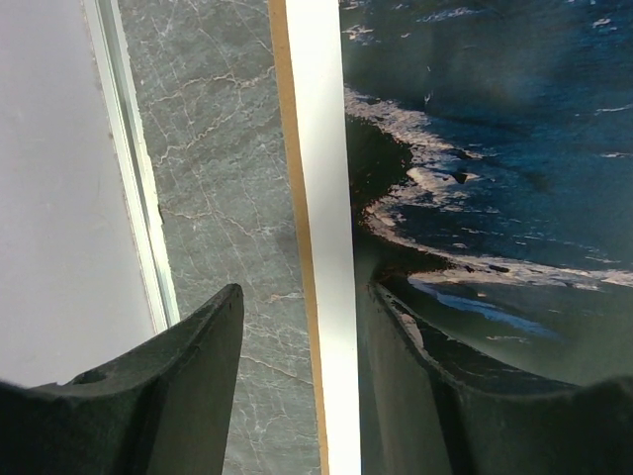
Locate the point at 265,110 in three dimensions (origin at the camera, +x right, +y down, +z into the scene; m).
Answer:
(-0.018, -0.044, 0.149)

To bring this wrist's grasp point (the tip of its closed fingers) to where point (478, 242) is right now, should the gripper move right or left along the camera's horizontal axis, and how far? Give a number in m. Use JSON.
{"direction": "right", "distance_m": 0.052}

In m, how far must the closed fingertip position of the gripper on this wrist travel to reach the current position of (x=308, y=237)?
0.021

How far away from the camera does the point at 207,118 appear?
162 millimetres

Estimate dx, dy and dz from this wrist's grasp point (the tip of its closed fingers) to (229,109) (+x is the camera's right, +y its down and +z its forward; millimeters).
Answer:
(-27, -66, 7)

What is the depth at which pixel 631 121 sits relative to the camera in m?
0.100

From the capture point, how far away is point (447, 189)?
126 mm

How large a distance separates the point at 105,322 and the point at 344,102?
0.231 metres

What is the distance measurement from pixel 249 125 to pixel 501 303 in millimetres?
104

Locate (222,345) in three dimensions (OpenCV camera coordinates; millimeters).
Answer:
(-25, 28, 110)

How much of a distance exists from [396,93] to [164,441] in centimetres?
10.5

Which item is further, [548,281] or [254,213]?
[254,213]

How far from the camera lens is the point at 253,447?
8.88 inches

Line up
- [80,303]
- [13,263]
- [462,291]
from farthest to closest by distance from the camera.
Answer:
1. [80,303]
2. [13,263]
3. [462,291]

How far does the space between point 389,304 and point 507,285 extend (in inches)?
1.51

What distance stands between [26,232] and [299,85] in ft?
0.597

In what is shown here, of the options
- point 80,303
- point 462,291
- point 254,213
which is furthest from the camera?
point 80,303

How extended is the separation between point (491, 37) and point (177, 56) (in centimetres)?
11.0

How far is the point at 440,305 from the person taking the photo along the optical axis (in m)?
0.141

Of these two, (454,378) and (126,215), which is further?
(126,215)

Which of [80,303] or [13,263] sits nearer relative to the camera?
[13,263]

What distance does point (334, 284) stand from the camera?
6.28 inches

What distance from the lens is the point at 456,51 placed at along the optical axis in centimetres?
11.3

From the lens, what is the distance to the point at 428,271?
0.139 metres

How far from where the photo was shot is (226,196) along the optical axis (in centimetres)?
17.2

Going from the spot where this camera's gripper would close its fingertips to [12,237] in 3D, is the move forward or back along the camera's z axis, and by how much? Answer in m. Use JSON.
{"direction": "forward", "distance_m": 0.072}

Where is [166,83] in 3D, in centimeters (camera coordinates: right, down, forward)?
(-5.9, -6.0, 16.6)
